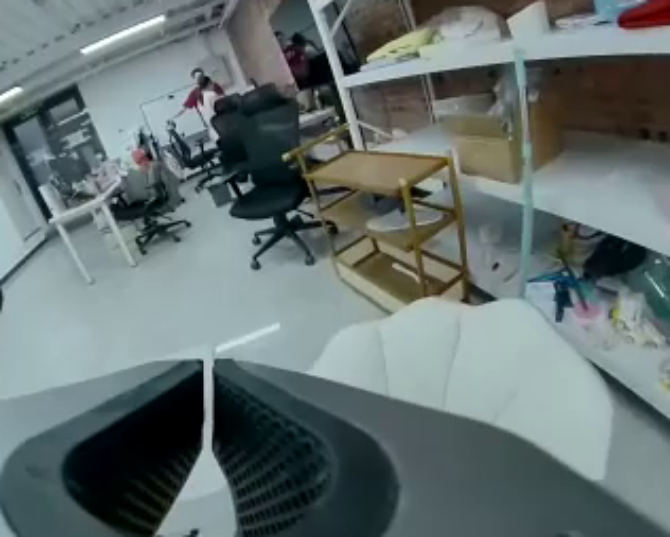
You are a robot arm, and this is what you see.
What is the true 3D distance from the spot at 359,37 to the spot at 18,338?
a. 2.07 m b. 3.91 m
b
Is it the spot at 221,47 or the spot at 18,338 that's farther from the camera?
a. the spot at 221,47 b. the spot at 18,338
a
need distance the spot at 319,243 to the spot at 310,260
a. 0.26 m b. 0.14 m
a
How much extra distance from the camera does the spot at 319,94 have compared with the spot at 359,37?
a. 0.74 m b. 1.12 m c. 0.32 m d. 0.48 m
a
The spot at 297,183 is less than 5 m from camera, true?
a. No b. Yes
b
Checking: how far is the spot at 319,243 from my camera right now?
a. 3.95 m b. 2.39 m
b
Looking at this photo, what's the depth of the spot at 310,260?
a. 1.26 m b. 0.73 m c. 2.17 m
c
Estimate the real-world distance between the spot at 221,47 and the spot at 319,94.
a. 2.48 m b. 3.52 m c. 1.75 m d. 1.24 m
a
